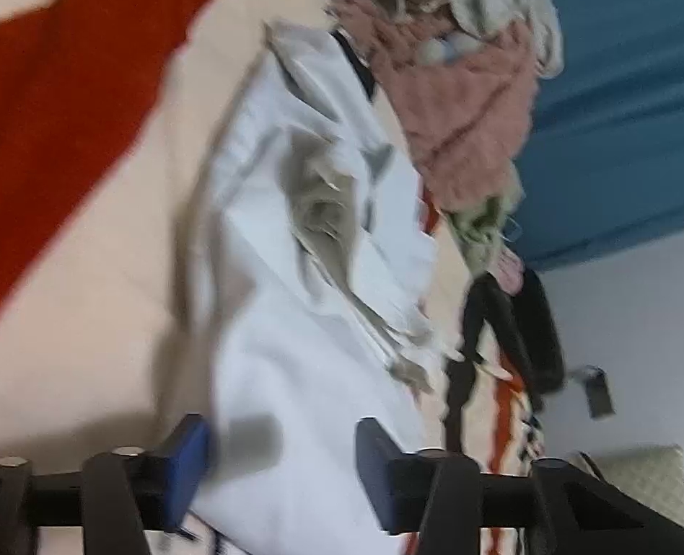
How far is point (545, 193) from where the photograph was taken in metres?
1.971

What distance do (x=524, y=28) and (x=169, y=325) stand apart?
4.085 feet

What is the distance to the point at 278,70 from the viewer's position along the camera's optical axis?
367mm

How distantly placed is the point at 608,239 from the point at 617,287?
0.701ft

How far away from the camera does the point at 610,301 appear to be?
2.008 meters

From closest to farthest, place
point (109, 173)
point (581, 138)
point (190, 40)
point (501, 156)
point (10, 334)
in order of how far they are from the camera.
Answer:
point (10, 334) → point (109, 173) → point (190, 40) → point (501, 156) → point (581, 138)

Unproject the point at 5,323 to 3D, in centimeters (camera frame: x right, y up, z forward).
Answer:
(-9.9, -1.3, 13.9)

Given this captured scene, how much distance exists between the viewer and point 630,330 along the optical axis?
6.155ft

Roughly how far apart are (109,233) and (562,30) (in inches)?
67.89

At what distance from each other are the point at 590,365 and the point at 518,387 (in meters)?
1.141

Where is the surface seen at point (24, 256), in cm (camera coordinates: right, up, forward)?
(-10.0, 0.8, 15.1)

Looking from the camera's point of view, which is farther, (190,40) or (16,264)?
(190,40)

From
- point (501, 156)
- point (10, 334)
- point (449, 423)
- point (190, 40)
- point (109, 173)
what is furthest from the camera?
point (501, 156)

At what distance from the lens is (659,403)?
163.6 cm

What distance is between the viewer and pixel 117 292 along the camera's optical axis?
0.178 meters

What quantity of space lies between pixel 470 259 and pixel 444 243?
0.769m

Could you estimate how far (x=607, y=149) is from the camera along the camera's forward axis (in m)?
1.804

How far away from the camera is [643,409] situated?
5.436 feet

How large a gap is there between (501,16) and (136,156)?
115.9 centimetres

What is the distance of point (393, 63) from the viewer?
1.136 metres

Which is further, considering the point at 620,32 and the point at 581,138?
the point at 581,138

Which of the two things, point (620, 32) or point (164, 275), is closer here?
point (164, 275)

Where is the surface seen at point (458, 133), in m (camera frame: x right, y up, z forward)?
(0.273, 0.331, 1.211)
